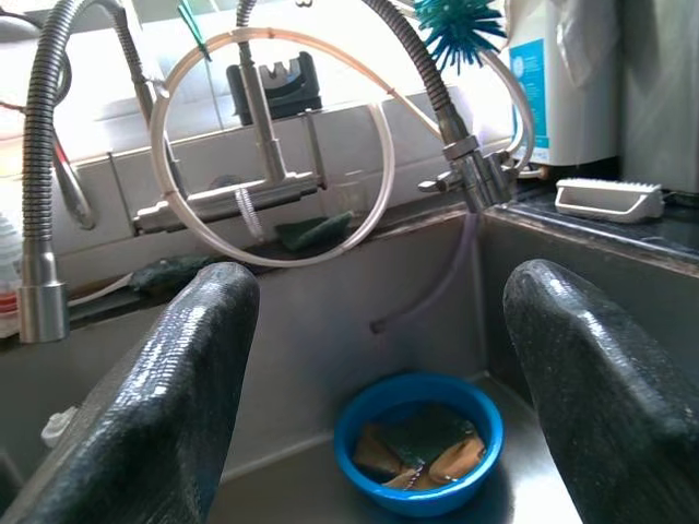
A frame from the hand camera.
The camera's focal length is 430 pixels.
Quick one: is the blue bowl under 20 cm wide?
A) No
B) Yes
B
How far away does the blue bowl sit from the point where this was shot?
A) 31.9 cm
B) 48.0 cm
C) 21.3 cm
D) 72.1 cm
B
